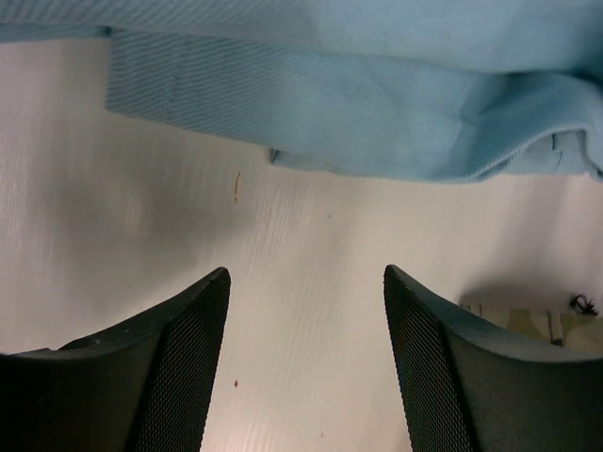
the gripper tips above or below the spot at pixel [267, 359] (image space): above
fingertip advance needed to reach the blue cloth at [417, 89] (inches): 3.4
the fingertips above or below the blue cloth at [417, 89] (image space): below
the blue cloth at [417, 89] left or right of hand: right
